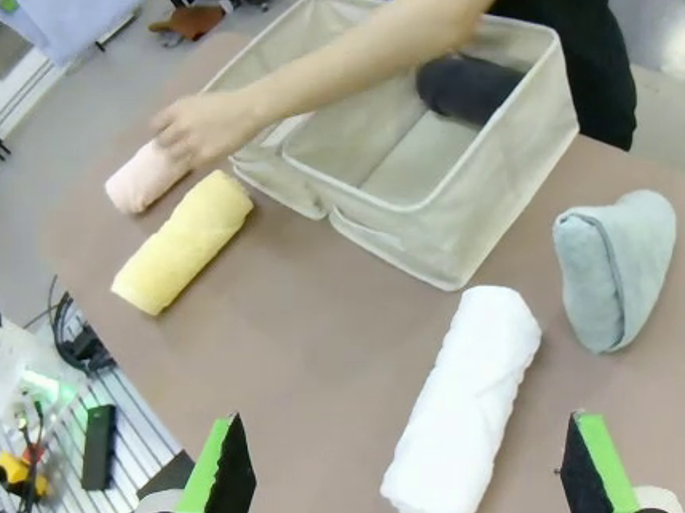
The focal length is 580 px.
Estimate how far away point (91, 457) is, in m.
0.850
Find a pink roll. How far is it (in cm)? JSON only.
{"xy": [136, 186], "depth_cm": 85.9}
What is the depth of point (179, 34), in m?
3.176
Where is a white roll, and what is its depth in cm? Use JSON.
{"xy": [438, 475], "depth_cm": 46.2}
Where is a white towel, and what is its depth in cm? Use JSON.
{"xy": [66, 11], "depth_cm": 65.1}
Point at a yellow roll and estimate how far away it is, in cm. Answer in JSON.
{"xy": [208, 218], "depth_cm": 74.7}
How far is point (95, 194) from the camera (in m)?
1.001
